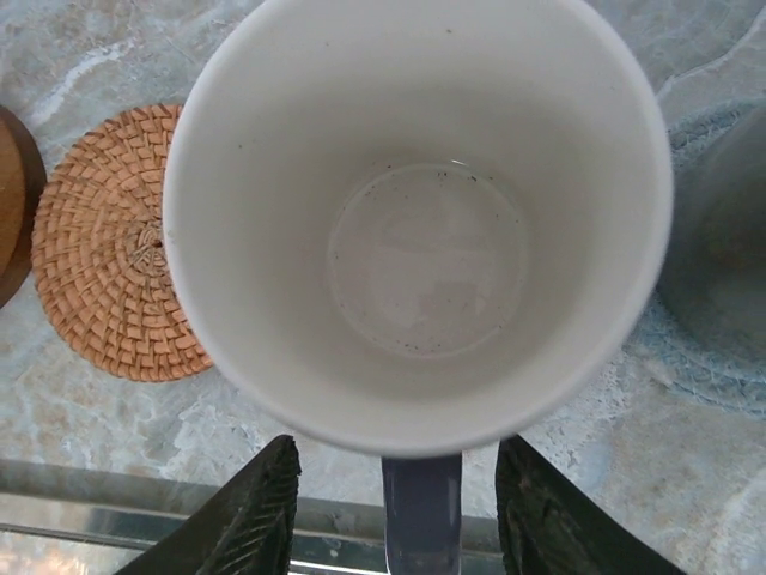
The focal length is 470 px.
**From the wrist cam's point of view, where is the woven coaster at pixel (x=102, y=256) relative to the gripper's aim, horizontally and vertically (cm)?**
11.5 cm to the left and 0.4 cm up.

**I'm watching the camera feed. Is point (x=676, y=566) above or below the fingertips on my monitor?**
Below.

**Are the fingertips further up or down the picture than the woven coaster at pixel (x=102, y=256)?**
Down.

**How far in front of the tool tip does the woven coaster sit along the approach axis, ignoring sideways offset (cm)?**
9.8 cm.

